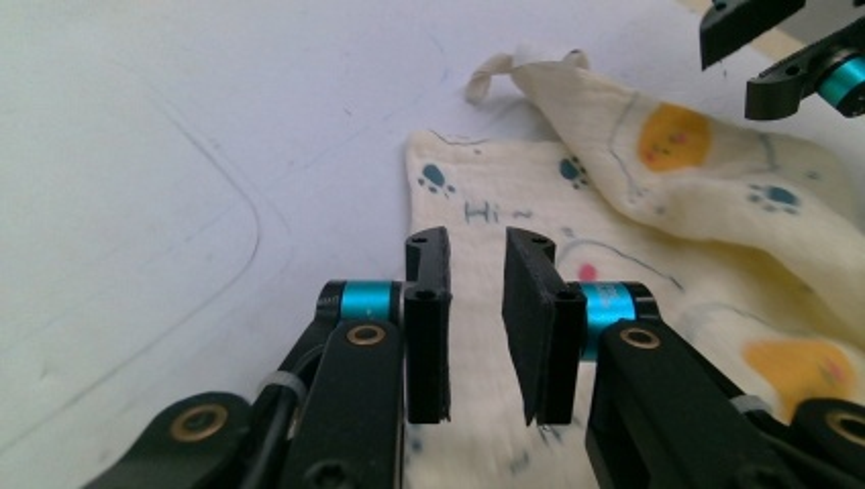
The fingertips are 4.7 centimetres off the tabletop.
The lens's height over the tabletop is 14.2 centimetres.
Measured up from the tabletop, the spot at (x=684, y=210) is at 2.5 centimetres.
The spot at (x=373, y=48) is 0.0 centimetres above the tabletop.
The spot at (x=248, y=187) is 0.0 centimetres above the tabletop.
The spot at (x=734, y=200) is 3.8 centimetres above the tabletop.
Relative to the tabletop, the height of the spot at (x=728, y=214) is 3.5 centimetres.
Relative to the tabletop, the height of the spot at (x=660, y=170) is 2.2 centimetres.
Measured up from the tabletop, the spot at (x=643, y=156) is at 2.2 centimetres.
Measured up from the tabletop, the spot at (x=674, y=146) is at 2.8 centimetres.
